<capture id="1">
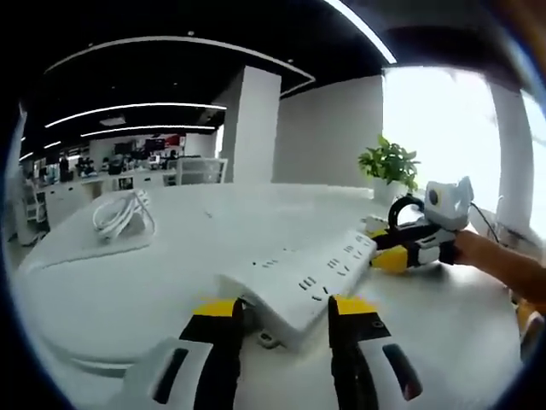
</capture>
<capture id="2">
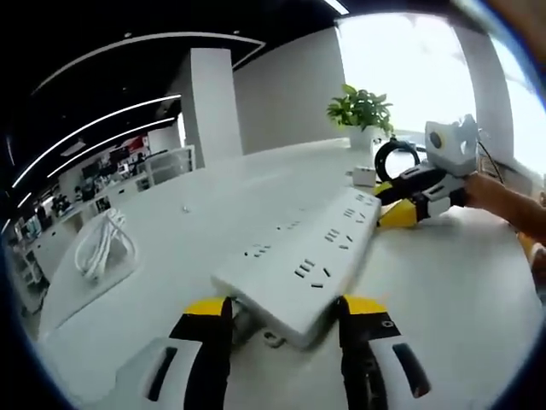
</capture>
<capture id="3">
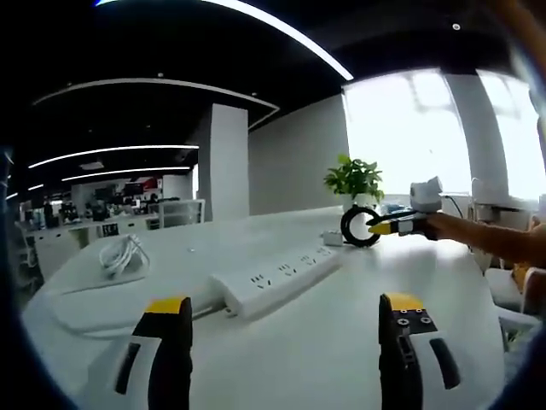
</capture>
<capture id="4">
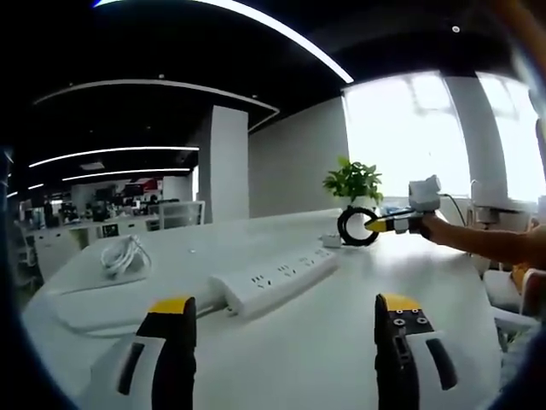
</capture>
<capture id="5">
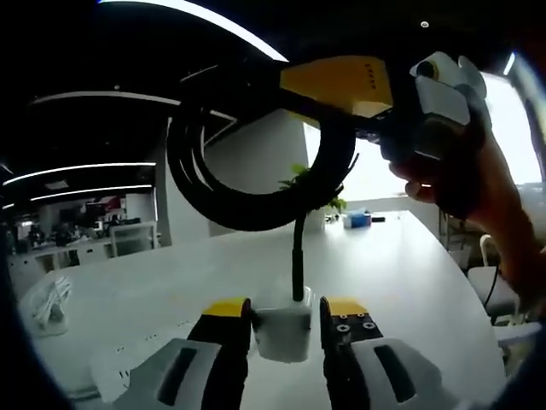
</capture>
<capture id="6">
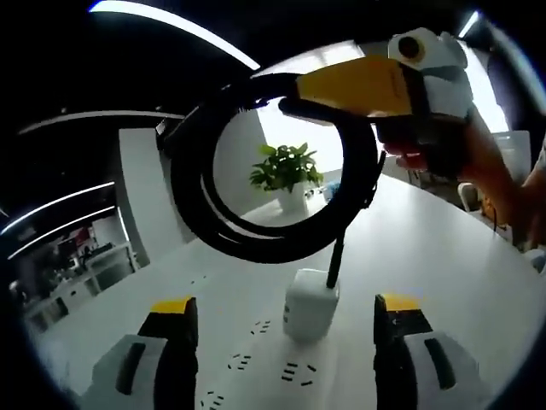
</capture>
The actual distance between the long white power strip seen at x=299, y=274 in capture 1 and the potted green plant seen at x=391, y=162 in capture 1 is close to 89 cm.
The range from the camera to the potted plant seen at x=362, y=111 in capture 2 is 70 cm.
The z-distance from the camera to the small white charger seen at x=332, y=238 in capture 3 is 42 cm.
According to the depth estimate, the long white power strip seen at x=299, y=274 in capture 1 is 12 cm from the camera.
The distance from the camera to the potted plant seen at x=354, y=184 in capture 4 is 92 cm.
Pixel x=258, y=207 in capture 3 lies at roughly 360 cm from the camera.
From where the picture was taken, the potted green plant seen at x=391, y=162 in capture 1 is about 76 cm away.
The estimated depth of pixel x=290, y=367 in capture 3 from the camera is 10 cm.
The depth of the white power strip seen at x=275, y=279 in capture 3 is 21 cm.
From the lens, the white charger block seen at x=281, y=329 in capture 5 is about 9 cm away.
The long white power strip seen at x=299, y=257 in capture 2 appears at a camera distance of 12 cm.
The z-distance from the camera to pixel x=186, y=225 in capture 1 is 29 cm.
